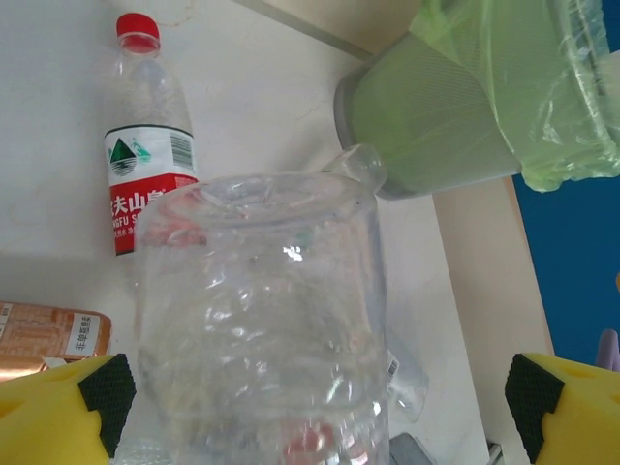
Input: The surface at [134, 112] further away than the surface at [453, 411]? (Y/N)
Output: N
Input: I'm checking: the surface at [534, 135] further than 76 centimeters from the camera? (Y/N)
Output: N
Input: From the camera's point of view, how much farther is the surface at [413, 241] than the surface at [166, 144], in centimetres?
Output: 33.6 centimeters
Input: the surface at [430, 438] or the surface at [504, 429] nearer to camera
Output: the surface at [430, 438]
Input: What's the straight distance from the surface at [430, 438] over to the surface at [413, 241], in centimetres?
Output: 28.8 centimeters
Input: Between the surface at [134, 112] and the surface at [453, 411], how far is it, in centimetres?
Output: 60.3 centimeters
